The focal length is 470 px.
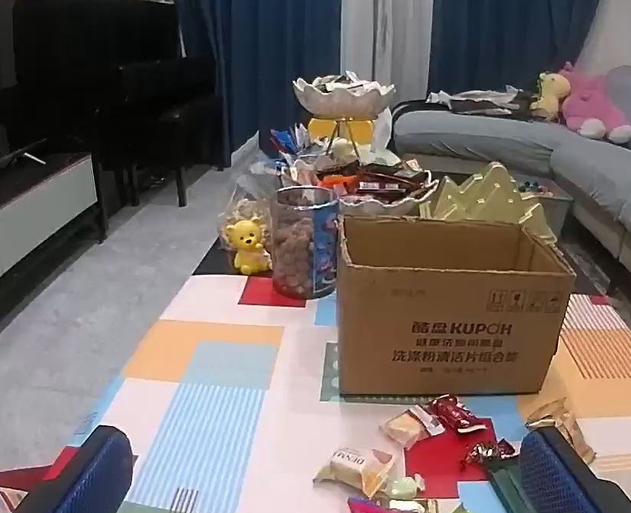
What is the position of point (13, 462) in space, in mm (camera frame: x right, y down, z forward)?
(-686, 445, 830)

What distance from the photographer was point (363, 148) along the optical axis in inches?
45.96

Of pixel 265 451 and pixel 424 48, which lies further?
pixel 424 48

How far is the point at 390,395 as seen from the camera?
1.593ft

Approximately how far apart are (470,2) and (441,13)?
0.676 feet

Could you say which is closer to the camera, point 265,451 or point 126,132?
point 265,451

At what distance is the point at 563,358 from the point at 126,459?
23.01 inches

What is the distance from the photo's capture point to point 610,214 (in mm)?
1445

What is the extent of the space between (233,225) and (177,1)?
2596 mm

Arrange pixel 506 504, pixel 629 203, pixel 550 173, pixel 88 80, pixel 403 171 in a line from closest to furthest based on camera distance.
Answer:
pixel 506 504 → pixel 403 171 → pixel 629 203 → pixel 88 80 → pixel 550 173

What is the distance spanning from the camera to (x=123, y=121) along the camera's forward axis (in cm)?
195.6

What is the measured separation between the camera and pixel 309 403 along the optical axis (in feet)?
1.580

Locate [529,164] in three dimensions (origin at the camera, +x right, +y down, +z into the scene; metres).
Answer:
(1.012, -0.450, 2.058)

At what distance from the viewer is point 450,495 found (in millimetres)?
366

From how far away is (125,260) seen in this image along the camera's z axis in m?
1.761

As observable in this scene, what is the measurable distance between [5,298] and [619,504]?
1.679 metres

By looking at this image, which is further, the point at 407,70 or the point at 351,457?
the point at 407,70

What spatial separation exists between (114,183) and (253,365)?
1.937m

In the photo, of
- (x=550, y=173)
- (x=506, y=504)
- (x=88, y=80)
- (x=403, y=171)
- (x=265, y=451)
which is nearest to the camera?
(x=506, y=504)

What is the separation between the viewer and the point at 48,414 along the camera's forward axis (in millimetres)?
982

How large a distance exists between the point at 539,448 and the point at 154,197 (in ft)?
8.484

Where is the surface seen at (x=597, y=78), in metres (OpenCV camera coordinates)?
(1.812, -1.201, 2.527)

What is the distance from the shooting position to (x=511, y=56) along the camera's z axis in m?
2.636
